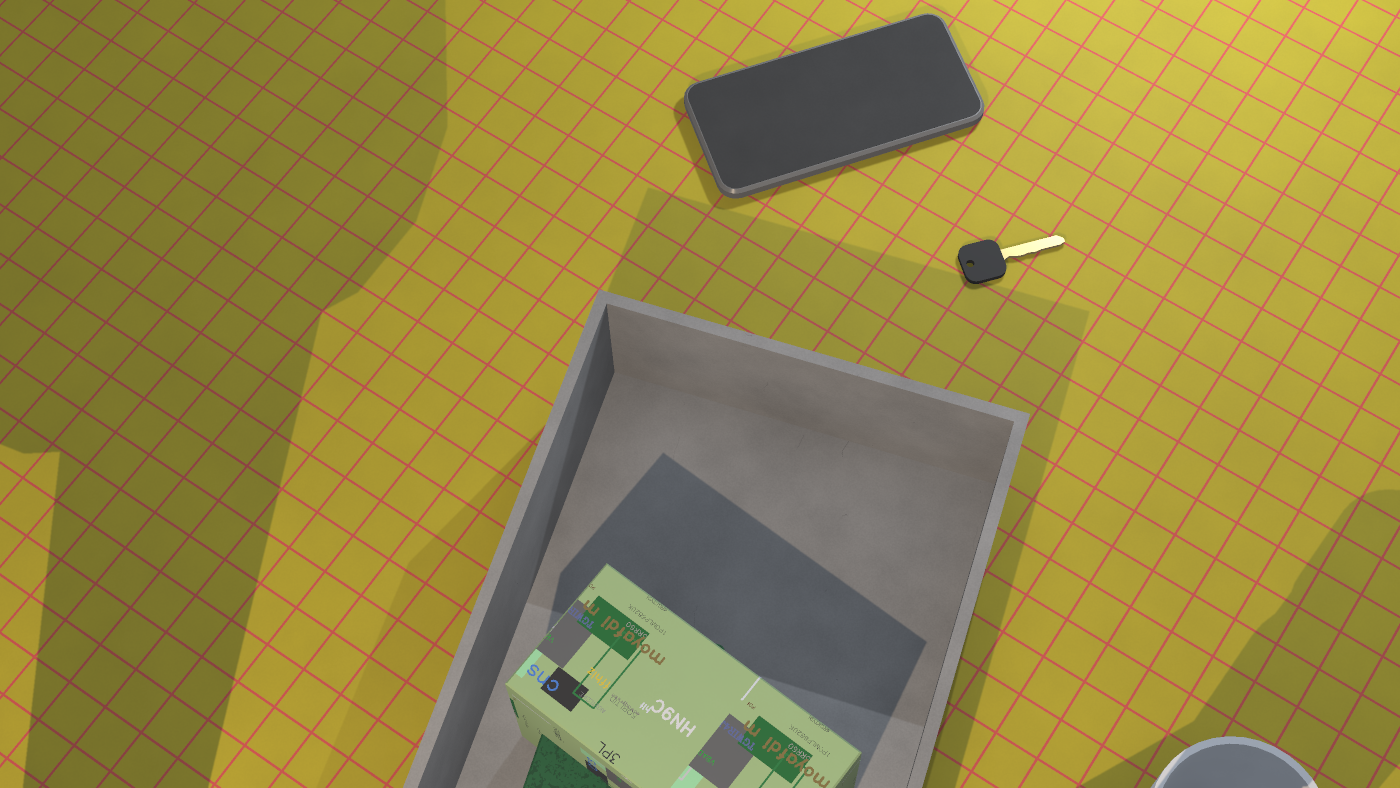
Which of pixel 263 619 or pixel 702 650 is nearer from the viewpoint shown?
pixel 702 650

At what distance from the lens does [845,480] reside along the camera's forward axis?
3.217ft

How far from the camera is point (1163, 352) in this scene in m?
1.010

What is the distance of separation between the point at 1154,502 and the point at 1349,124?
9.33 inches

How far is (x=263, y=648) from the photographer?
95.3cm

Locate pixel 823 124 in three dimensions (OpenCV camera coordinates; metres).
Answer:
(0.062, -0.136, 1.056)

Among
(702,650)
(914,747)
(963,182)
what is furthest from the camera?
(963,182)

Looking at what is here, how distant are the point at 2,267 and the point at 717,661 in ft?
1.413

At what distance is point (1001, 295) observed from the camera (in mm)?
1024

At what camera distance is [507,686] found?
0.860 metres

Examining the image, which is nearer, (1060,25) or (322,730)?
(322,730)

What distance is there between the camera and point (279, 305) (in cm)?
102.6

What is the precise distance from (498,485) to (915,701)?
219 millimetres

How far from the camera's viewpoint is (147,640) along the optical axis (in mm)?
955

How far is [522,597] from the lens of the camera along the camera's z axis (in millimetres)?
945

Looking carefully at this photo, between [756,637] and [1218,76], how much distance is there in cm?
38.6

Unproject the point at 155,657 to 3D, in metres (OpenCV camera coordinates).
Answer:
(-0.248, 0.120, 0.952)

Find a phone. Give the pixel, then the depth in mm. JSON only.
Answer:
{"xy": [832, 105], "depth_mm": 1061}
